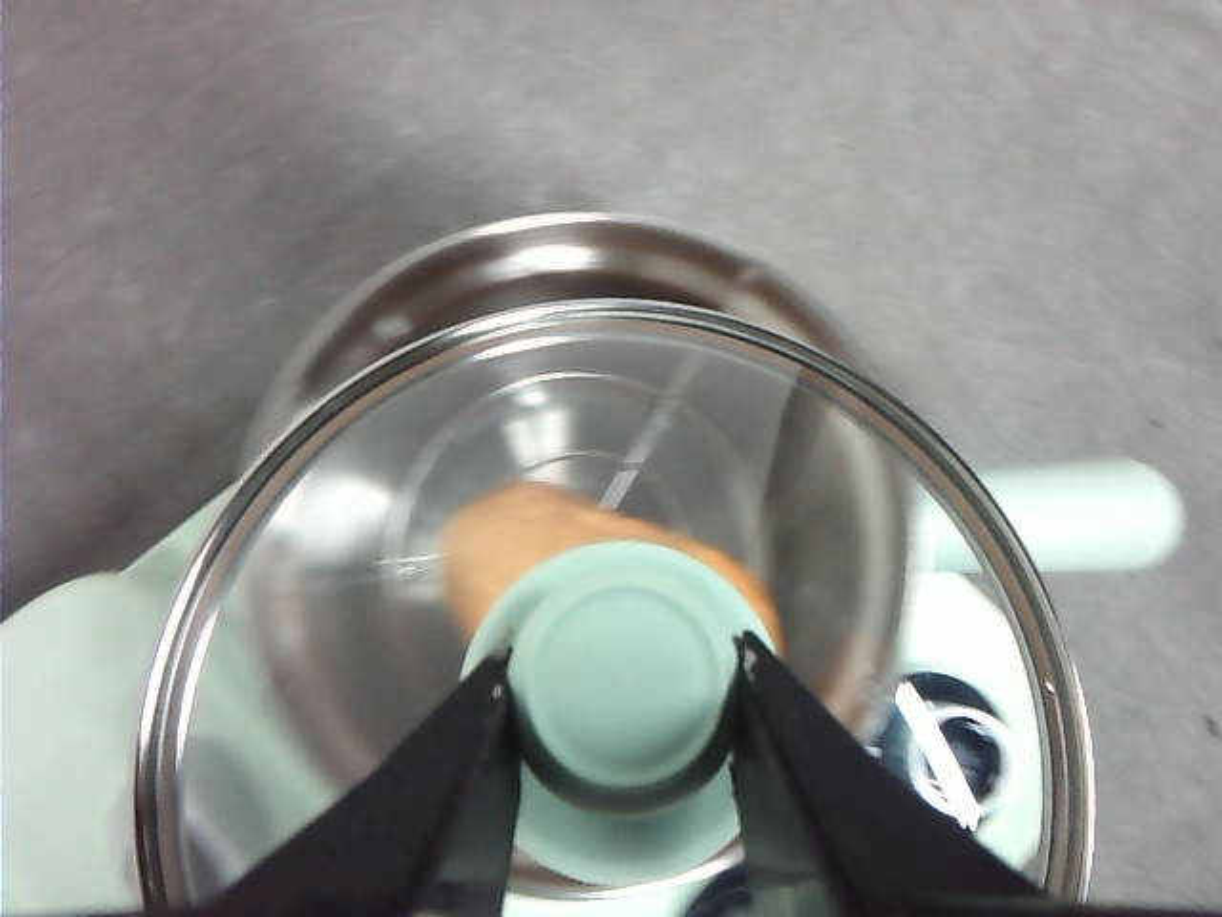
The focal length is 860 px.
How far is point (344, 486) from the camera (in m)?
0.17
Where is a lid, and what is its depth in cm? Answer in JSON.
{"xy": [812, 472], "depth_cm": 18.7}
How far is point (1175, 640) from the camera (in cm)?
35.3
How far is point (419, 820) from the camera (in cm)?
8.0
